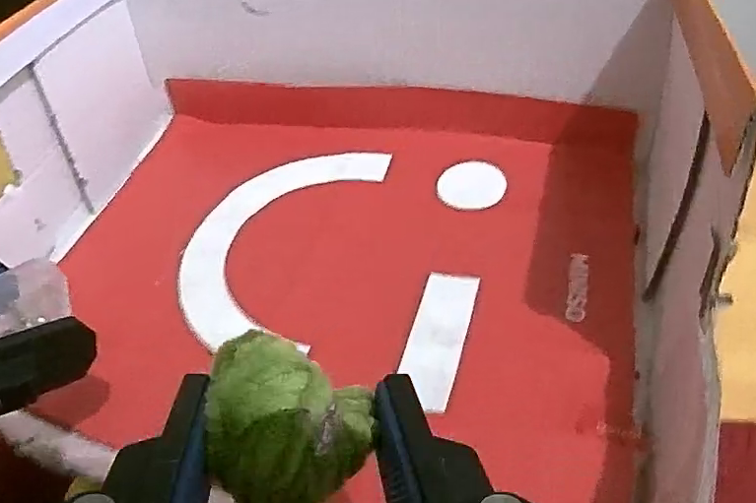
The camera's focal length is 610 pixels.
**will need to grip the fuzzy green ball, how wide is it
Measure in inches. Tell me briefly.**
Approximately 1.2 inches.

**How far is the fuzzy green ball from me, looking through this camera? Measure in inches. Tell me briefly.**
Around 3.9 inches.

